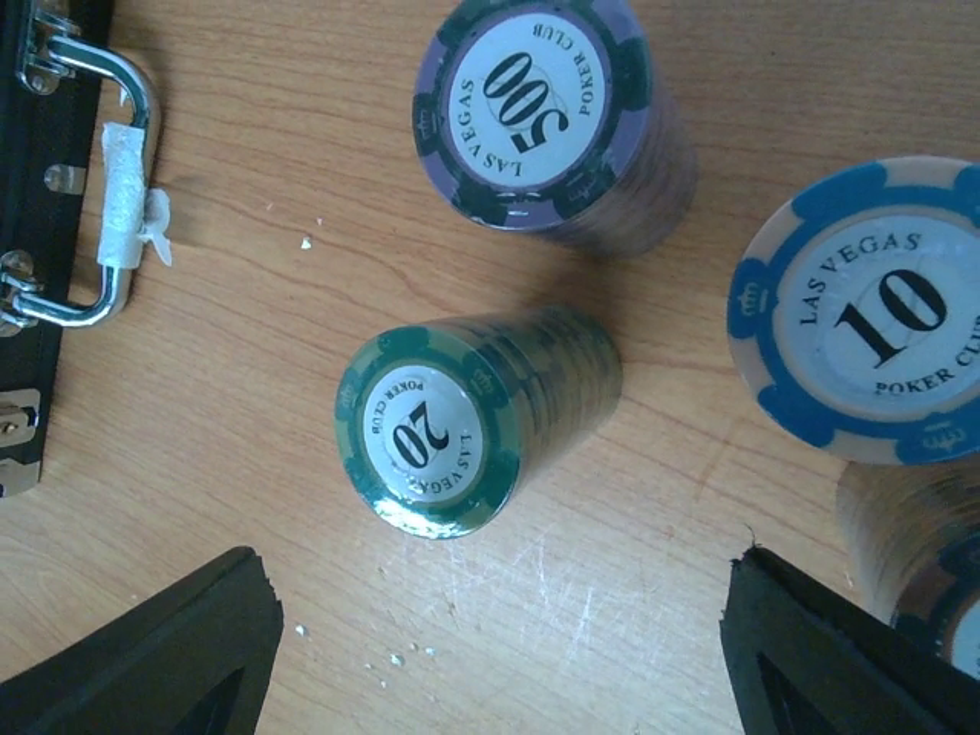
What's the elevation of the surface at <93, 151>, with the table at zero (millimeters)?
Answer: 0
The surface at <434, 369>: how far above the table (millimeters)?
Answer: 68
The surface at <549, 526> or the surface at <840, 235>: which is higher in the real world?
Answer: surface at <840, 235>
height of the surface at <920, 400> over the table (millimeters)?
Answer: 68
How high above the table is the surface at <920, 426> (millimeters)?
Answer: 68
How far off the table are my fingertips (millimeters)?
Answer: 78
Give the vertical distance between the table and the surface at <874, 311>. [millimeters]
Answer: 68
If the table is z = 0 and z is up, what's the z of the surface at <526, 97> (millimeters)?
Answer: 69
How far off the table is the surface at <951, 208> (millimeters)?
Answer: 68
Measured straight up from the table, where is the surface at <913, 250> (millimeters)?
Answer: 68
